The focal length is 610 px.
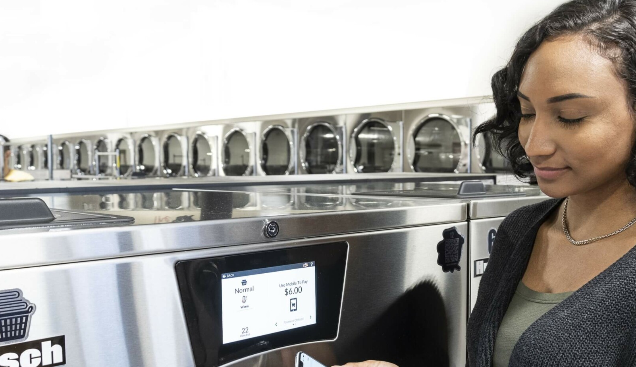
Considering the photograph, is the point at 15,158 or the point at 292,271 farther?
the point at 15,158

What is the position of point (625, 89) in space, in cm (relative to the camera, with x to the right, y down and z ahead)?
(36, -11, 71)

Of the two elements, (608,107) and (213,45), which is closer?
(608,107)

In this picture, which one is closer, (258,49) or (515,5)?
(515,5)

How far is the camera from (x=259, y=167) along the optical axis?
6.12 m

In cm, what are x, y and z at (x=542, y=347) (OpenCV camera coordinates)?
(26, 19, 70)

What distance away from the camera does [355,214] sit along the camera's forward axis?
0.84m

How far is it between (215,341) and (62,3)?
2.55 m

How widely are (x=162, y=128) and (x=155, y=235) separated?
7.10 m

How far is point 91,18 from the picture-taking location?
9.99 ft

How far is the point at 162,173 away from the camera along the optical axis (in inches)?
302

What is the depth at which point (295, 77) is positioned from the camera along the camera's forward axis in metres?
5.76

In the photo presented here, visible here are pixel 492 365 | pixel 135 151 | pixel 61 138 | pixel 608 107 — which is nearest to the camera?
pixel 608 107

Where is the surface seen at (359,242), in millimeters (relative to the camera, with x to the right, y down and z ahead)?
(59, 83, 852)

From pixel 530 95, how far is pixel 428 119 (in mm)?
3996

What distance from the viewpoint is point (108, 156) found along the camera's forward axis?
8.75 m

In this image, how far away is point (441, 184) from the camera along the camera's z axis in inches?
77.2

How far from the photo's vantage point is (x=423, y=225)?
952mm

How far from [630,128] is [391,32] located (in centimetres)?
436

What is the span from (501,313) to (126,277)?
0.50m

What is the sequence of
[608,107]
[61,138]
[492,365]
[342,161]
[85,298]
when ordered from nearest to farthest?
[85,298] → [608,107] → [492,365] → [342,161] → [61,138]

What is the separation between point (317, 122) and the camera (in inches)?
216

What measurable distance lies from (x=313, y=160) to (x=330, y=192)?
4203 millimetres
